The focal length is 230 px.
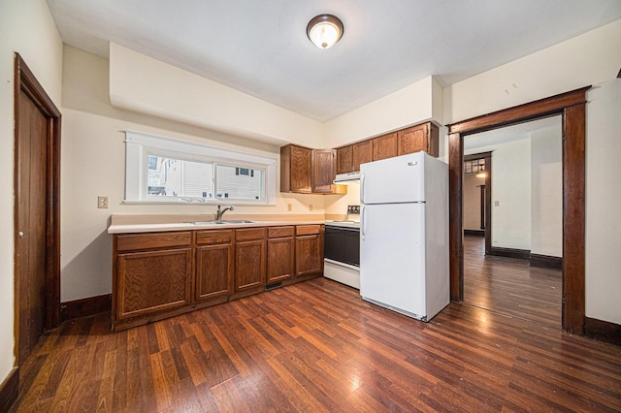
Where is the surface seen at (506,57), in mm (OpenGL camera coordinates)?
(1981, 1502, -2312)

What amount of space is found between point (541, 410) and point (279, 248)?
8.39 ft

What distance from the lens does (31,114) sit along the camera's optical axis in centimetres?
172

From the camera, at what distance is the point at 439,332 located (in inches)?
80.7

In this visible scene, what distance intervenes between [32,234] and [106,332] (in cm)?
98

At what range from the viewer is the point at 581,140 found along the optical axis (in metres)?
1.99

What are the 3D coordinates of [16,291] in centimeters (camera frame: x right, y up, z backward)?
(-173, -50, -135)

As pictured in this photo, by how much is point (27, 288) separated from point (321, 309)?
93.7 inches

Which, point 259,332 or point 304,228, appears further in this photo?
point 304,228

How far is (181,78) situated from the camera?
8.38 ft

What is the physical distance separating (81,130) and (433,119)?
12.2ft

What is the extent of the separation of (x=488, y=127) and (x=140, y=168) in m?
3.89

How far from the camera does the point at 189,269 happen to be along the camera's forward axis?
2.35 metres

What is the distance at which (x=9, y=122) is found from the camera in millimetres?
1280

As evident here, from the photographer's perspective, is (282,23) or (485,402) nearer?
(485,402)

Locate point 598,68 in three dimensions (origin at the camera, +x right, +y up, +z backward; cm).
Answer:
(244, 117, -195)

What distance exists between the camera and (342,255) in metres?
3.27

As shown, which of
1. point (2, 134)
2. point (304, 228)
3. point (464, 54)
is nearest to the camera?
point (2, 134)

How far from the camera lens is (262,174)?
11.9ft

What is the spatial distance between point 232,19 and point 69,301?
2986mm

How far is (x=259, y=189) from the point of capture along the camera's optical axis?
11.8ft

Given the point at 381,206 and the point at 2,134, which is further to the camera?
the point at 381,206

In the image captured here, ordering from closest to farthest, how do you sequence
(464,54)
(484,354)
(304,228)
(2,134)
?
(2,134) → (484,354) → (464,54) → (304,228)
